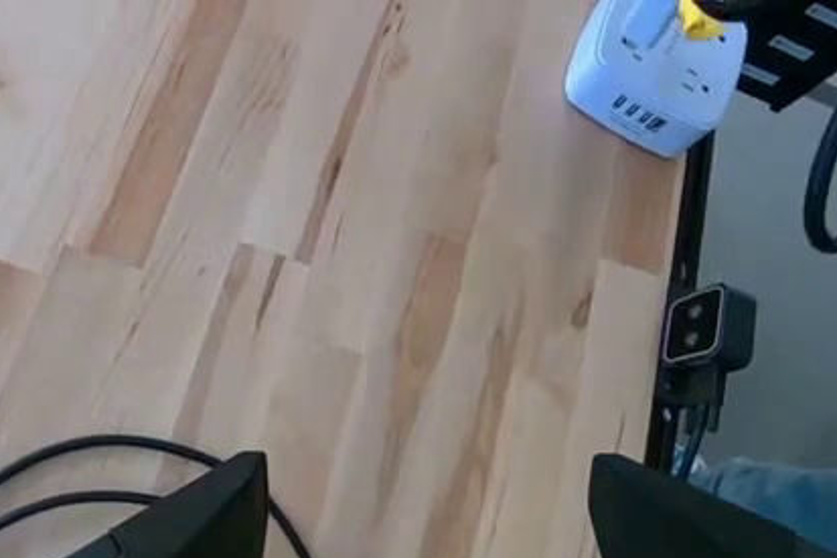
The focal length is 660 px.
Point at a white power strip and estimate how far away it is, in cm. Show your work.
Location: (647, 80)
Edges: (578, 47), (727, 98)
Size in pixels = √((727 − 578)² + (98 − 47)²) = 157 px
Physical size ≈ 10.4 cm
Distance from the camera = focal length × physical size ÷ size in pixels = 660 × 10.4 ÷ 157 = 43.7 cm
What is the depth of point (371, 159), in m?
0.41
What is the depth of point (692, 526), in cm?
8.0
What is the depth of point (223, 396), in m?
0.36
